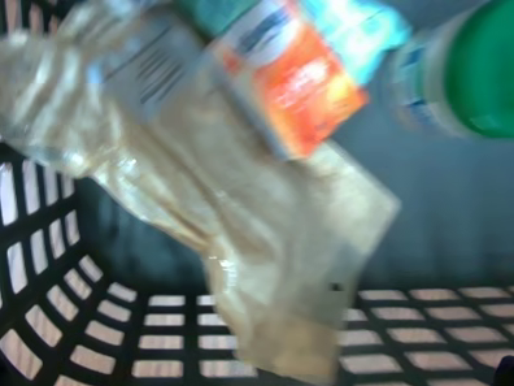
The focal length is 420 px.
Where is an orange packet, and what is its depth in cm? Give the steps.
Position in the image: (291, 78)
Edge pixels: (251, 104), (326, 45)
Span in pixels = √((326 - 251)² + (104 - 45)²) = 95 px
Physical span ≈ 4.6 cm
Depth = focal length · physical span / span in pixels = 420 · 4.6 / 95 = 20.3 cm
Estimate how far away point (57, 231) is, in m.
0.241
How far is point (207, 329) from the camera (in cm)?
25.1
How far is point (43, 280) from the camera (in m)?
0.223
